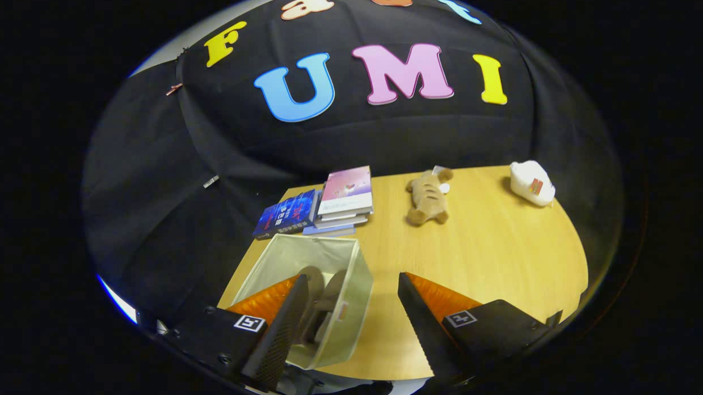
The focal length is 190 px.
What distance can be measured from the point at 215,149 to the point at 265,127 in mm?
362

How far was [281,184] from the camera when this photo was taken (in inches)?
37.95

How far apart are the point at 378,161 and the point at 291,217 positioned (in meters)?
0.451

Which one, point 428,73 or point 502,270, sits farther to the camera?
point 428,73

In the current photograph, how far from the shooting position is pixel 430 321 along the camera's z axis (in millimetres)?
72

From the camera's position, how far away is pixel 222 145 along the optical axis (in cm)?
79.8

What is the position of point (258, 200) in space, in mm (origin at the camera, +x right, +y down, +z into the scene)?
(-552, 19, 1010)

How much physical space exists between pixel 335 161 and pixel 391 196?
0.325m

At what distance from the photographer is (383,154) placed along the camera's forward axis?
771mm

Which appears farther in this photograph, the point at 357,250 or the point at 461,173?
the point at 461,173

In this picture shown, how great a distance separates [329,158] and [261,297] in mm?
771

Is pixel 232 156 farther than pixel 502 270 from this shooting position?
Yes

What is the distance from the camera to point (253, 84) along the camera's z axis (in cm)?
57.9

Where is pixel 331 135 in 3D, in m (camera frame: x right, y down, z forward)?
(-0.083, -0.298, 0.739)

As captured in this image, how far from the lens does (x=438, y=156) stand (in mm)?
743

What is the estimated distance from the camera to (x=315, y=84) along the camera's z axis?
589 mm

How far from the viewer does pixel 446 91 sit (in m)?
0.554
